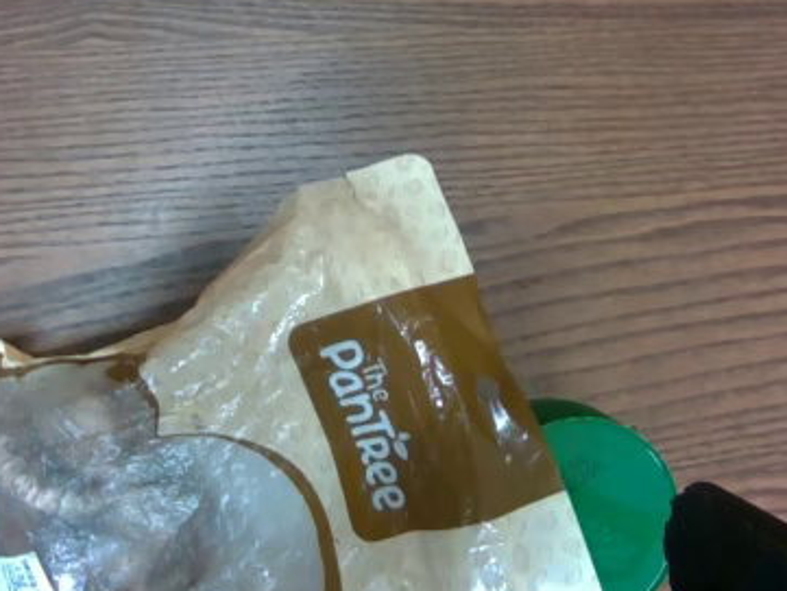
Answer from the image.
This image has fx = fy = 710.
Is the green-lidded jar at column 615, row 474 left or right of the robot hand?
a. right
b. left

a.

How far must I push the gripper forward so the fingertips line up with the green-lidded jar at column 615, row 474?
a. 17.1 inches
b. 7.9 inches
c. 3.7 inches

c.

